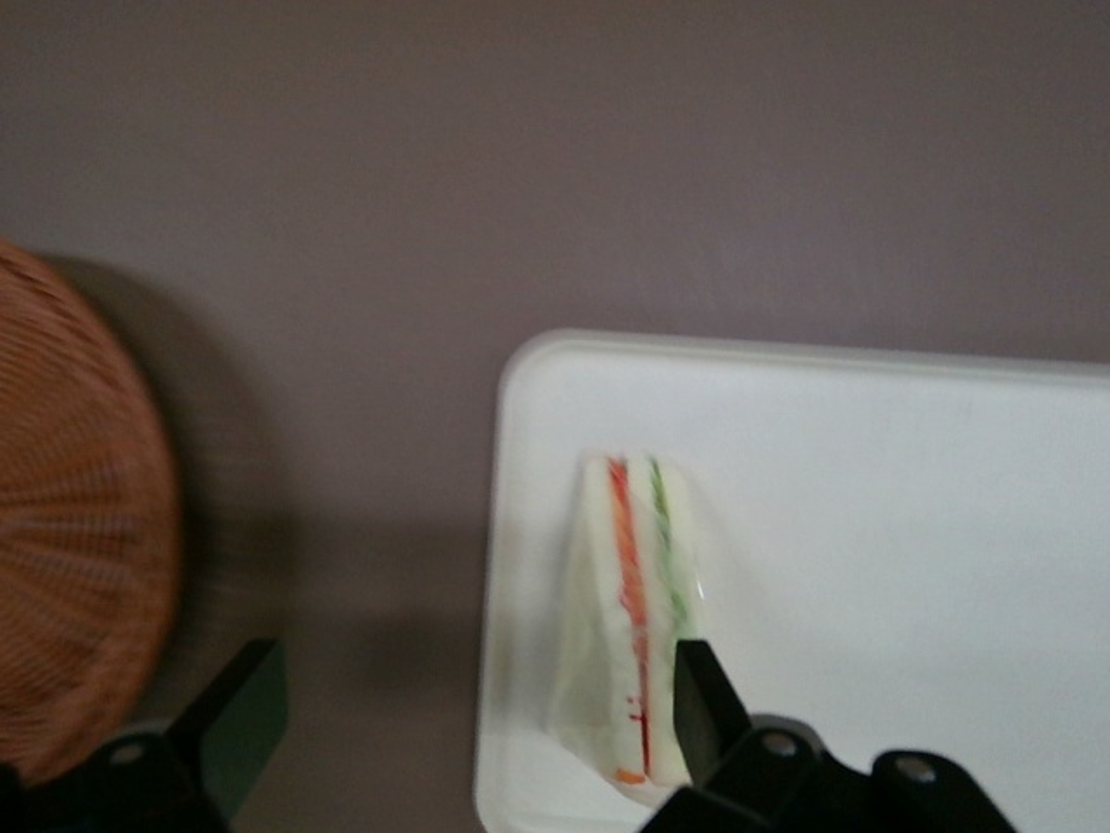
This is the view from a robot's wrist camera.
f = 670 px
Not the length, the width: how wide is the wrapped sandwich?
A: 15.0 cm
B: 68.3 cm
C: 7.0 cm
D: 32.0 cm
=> C
